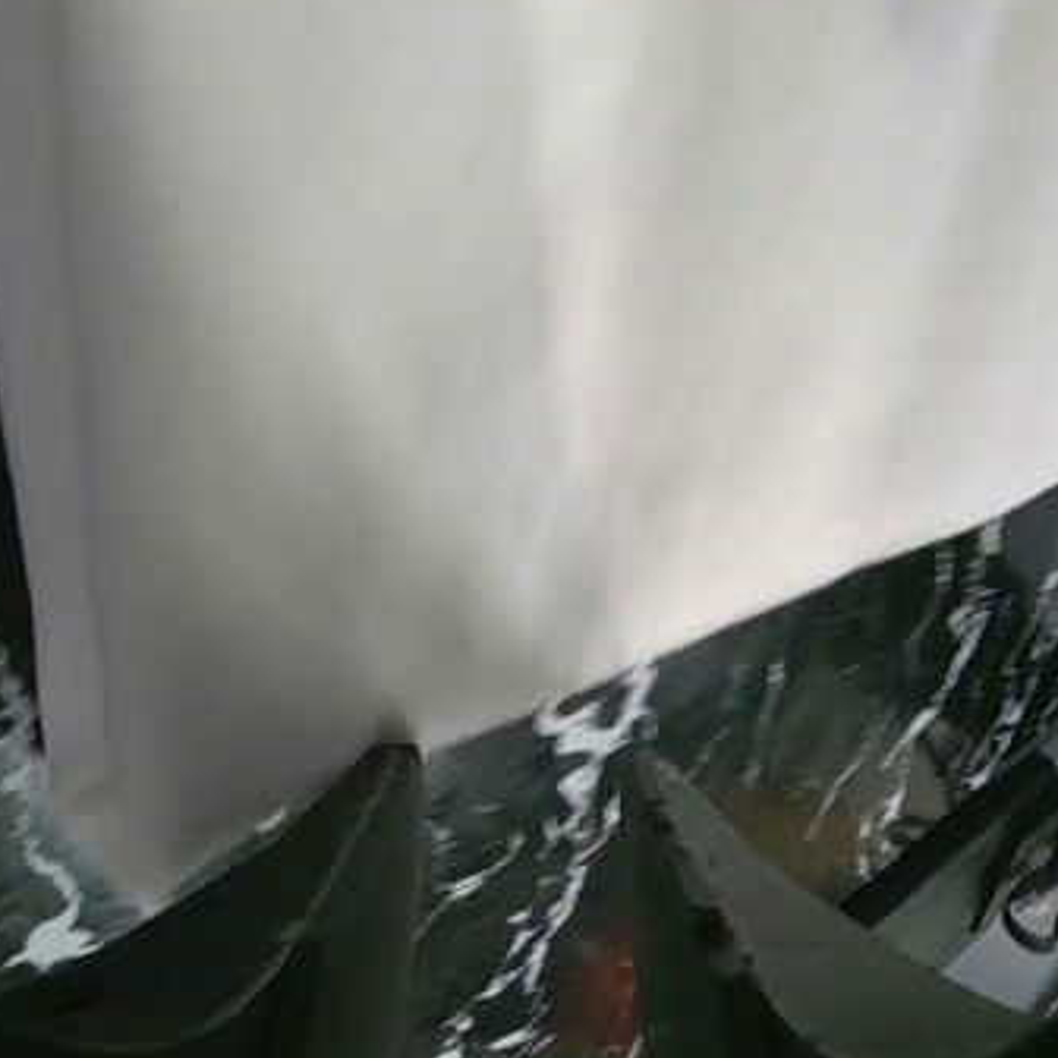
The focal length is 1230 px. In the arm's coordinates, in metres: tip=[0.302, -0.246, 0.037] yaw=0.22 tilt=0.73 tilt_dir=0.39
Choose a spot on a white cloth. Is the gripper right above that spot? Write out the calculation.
White cloth: pixel (521, 266)
Where the gripper would land: (405, 680)
Error right in the image ~ 0.022 m
Error up in the image ~ 0.051 m
Image right, in the arm's axes = (cos(yaw), sin(yaw)) = (cos(0.22), sin(0.22)) = (0.976, 0.218)
Image up, in the arm's axes = (-sin(yaw), cos(yaw)) = (-0.218, 0.976)
Move = error right * image right + error up * image up = 0.022 * (0.976, 0.218) + 0.051 * (-0.218, 0.976) = (0.010, 0.055) m
Target = tip + move = (0.302, -0.246) + (0.010, 0.055) = (0.312, -0.191) m
Length of the move = sqrt(0.010**2 + 0.055**2) = 0.056 m
Lined up (within 0.02 m)? 0.056 >= 0.02, so no
